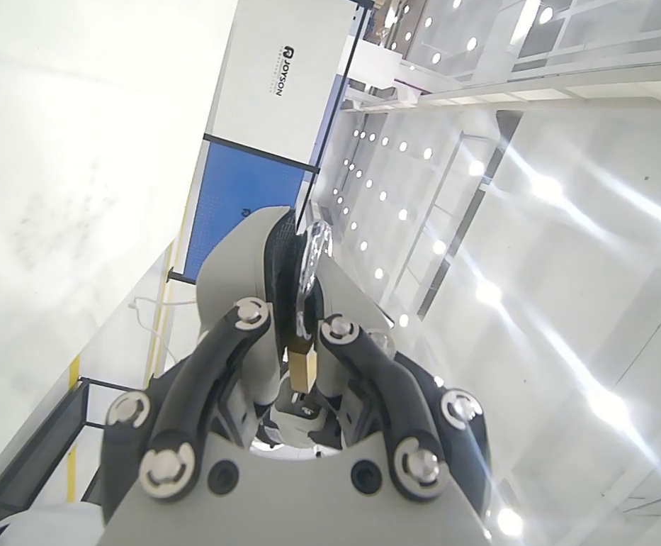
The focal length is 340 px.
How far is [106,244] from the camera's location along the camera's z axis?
0.36 metres

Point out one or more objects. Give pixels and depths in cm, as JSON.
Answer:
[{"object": "lock", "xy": [303, 366], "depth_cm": 12.5}]

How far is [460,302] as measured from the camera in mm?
4779

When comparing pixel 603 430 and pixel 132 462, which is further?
pixel 603 430

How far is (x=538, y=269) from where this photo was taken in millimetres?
3896

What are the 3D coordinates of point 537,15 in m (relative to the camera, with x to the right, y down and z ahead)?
(2.553, -3.133, 3.876)

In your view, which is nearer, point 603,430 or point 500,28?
point 603,430

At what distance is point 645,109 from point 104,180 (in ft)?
14.55

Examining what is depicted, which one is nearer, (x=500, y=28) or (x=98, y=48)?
(x=98, y=48)

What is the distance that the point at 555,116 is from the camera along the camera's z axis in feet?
12.68

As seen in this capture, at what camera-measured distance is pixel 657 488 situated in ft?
9.14

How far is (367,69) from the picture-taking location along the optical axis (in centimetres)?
477.5

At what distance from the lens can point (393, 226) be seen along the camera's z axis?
6.22 metres

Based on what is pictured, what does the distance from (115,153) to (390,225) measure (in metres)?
6.22

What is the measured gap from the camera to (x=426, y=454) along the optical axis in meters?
0.07

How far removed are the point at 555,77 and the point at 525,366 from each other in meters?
3.14

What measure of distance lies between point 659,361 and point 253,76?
407.0 centimetres

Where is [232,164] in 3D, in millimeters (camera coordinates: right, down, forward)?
(-859, -942, 2835)
